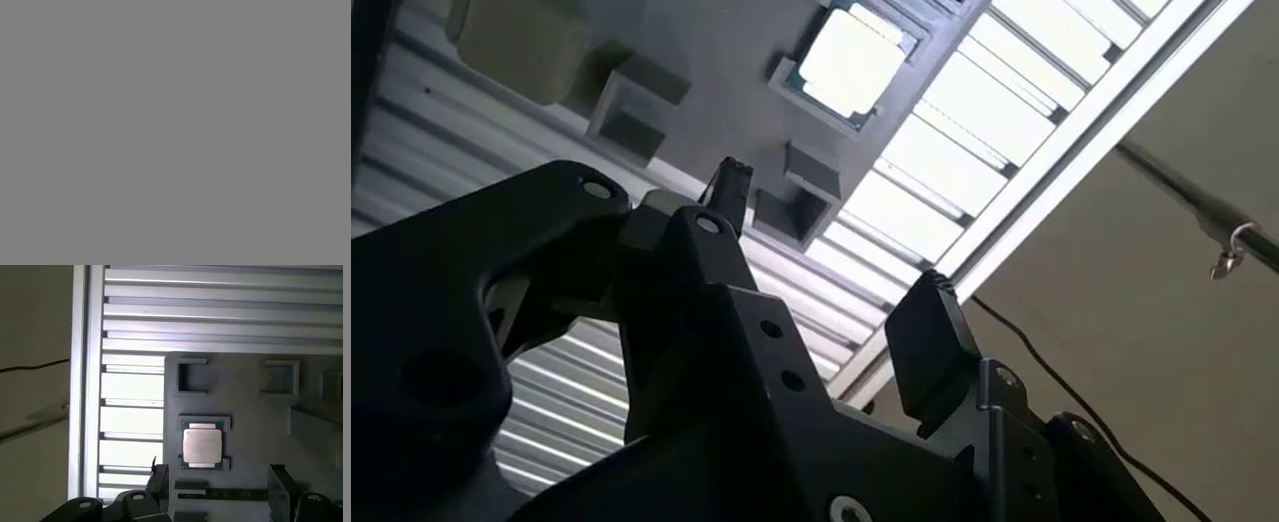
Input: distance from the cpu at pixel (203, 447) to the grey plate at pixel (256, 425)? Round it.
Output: distance from the cpu at pixel (203, 447) to the grey plate at pixel (256, 425) is roughly 7 centimetres
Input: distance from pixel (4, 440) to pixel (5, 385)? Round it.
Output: distance from pixel (4, 440) to pixel (5, 385) is roughly 79 centimetres
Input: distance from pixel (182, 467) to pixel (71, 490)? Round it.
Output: distance from pixel (182, 467) to pixel (71, 490) is roughly 14 centimetres
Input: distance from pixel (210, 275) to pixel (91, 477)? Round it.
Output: distance from pixel (210, 275) to pixel (91, 477) is roughly 27 centimetres
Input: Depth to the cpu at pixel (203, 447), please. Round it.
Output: The cpu at pixel (203, 447) sits 32 centimetres from the camera.
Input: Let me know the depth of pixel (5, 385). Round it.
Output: Pixel (5, 385) lies at roughly 124 centimetres from the camera.
